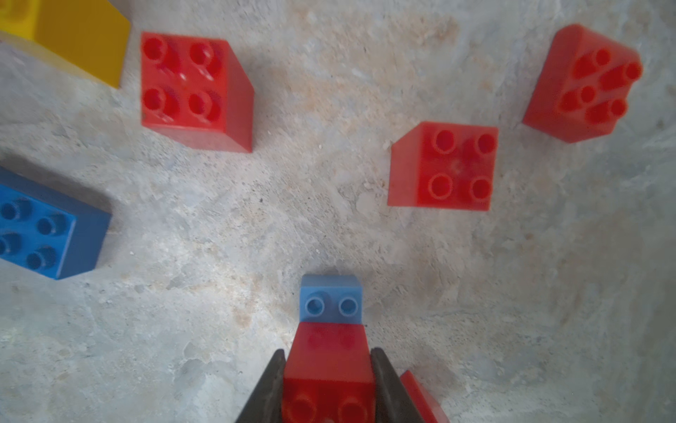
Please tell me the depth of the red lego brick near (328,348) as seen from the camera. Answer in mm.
94
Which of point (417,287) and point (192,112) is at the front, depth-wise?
point (192,112)
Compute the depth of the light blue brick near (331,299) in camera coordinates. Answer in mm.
113
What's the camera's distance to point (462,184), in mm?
92
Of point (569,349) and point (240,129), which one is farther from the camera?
point (569,349)
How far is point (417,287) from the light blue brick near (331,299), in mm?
55
